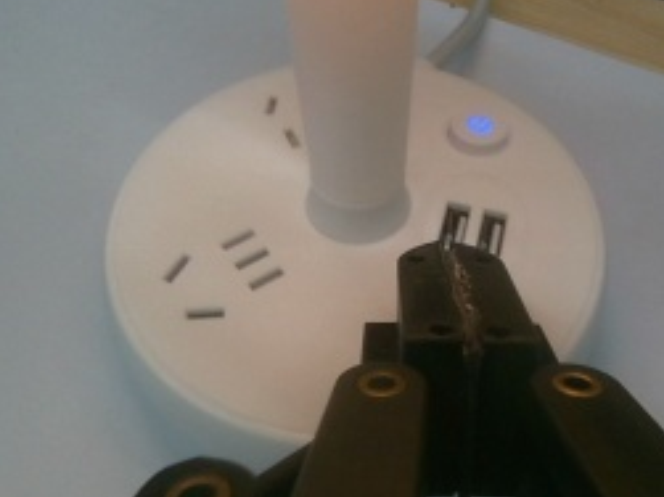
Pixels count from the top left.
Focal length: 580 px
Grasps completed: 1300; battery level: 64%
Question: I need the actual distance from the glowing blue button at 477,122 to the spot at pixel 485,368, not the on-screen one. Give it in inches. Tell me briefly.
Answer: They're about 3.6 inches apart.

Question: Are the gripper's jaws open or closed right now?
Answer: The gripper is closed.

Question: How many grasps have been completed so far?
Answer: 1300 grasps have been completed so far.

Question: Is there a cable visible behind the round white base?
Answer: Yes, a grey one.

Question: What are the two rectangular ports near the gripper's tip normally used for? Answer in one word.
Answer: Charging

